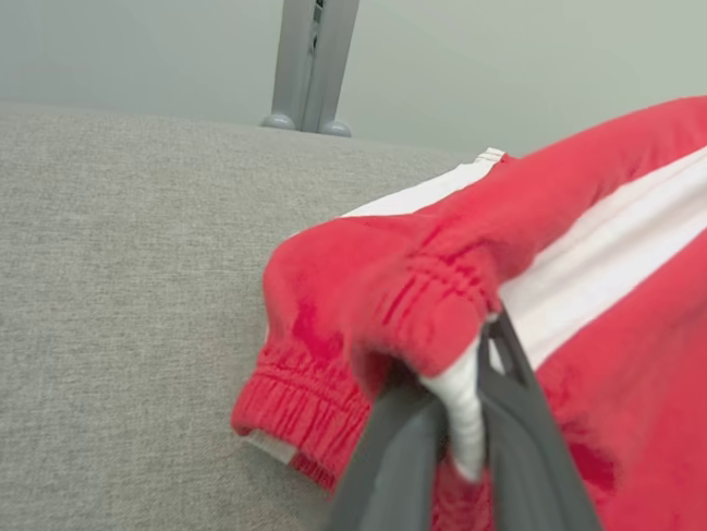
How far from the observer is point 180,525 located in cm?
15.5

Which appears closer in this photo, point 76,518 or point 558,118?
point 76,518

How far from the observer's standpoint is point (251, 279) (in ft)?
0.768

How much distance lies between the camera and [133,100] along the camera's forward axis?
61.9cm

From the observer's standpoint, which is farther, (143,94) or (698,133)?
(143,94)

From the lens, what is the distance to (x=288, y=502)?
6.48 inches

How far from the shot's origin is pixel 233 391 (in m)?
0.190

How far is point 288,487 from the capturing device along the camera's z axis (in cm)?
16.8

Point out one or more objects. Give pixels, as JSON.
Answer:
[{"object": "stretchy waistband", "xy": [309, 405]}]

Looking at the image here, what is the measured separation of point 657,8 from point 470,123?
0.288m

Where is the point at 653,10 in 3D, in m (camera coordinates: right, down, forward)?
(0.392, -0.339, 0.651)

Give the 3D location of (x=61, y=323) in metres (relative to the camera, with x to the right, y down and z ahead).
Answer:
(-0.100, 0.020, 0.200)

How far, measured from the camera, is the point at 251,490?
0.543 feet

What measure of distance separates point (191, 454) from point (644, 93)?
801 mm

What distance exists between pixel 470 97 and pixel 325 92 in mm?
189

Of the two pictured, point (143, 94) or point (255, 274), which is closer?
point (255, 274)

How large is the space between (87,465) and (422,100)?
0.604 m

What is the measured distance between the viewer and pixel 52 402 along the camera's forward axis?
0.176m
